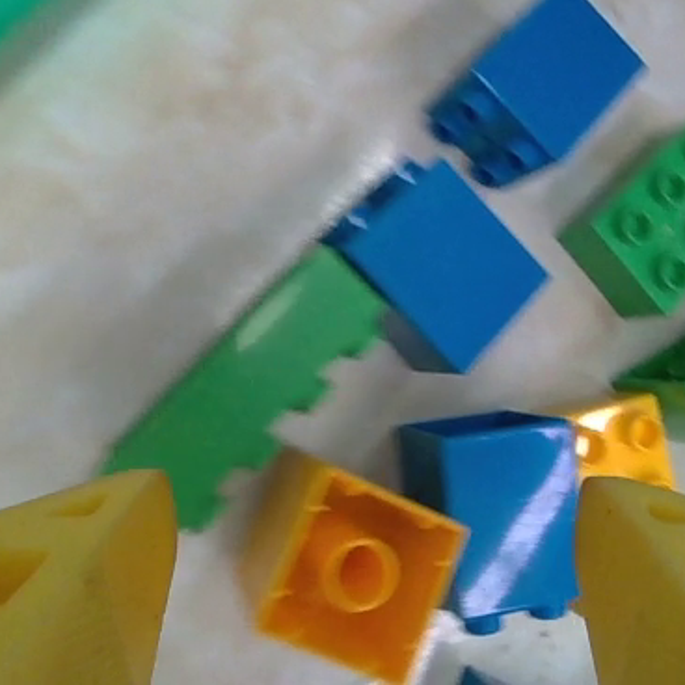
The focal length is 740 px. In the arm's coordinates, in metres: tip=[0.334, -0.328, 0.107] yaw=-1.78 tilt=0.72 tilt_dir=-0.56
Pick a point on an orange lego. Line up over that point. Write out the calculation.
Orange lego: pixel (354, 574)
Where the gripper would land: (296, 472)
Offset right in the picture ≈ 0.012 m
Offset up in the picture ≈ -0.020 m
Picture right, in the arm's axes = (cos(yaw), sin(yaw)) = (cos(-1.78), sin(-1.78)) = (-0.208, -0.978)
Picture up, in the arm's axes = (-sin(yaw), cos(yaw)) = (0.978, -0.208)
Move = offset right × picture right + offset up × picture up = 0.012 × (-0.208, -0.978) + (-0.020) × (0.978, -0.208) = (-0.022, -0.008) m
New position = tip + move = (0.334, -0.328) + (-0.022, -0.008) = (0.312, -0.336) m
Distance to move = √((-0.022)² + (-0.008)²) = 0.023 m
Lined up already (within 0.02 m)? 0.023 ≥ 0.02, so no
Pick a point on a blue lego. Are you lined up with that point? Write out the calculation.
Blue lego: pixel (503, 509)
Where the gripper would land: (296, 472)
Offset right in the picture ≈ 0.046 m
Offset up in the picture ≈ -0.009 m
Picture right, in the arm's axes = (cos(yaw), sin(yaw)) = (cos(-1.78), sin(-1.78)) = (-0.208, -0.978)
Picture up, in the arm's axes = (-sin(yaw), cos(yaw)) = (0.978, -0.208)
Move = offset right × picture right + offset up × picture up = 0.046 × (-0.208, -0.978) + (-0.009) × (0.978, -0.208) = (-0.018, -0.043) m
New position = tip + move = (0.334, -0.328) + (-0.018, -0.043) = (0.316, -0.371) m
Distance to move = √((-0.018)² + (-0.043)²) = 0.047 m
Lined up (within 0.02 m)? 0.047 ≥ 0.02, so no
